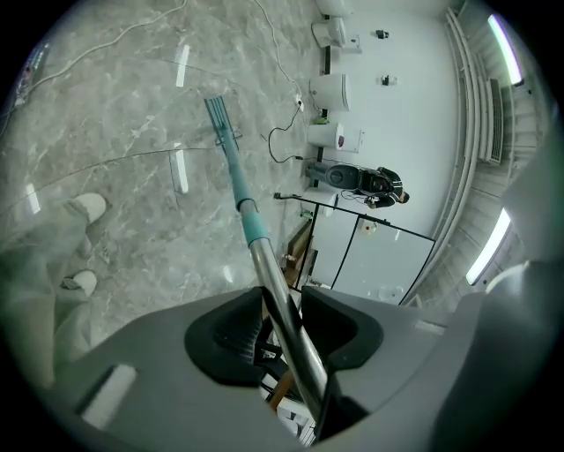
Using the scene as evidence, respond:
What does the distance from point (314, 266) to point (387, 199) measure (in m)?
2.35

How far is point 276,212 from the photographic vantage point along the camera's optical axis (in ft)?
4.68

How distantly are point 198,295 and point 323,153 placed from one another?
2.63 metres

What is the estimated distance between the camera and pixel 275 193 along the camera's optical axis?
50.77 inches

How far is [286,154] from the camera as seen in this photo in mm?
1254

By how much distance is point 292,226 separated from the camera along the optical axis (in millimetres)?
2029

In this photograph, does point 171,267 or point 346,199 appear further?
point 346,199

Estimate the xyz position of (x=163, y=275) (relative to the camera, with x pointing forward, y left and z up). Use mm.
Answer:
(513, 583, -253)

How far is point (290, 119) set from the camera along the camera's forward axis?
1110 millimetres

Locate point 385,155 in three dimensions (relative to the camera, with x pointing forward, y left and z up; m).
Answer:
(1.720, -1.737, 1.149)

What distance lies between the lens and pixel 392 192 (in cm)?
130.4

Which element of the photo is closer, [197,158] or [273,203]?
[197,158]

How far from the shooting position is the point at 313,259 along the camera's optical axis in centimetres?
317.2

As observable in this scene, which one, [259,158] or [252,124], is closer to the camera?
[252,124]

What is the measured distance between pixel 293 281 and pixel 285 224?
0.93 metres

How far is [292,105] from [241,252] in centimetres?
147.9

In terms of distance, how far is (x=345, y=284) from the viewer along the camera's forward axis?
4.681 ft
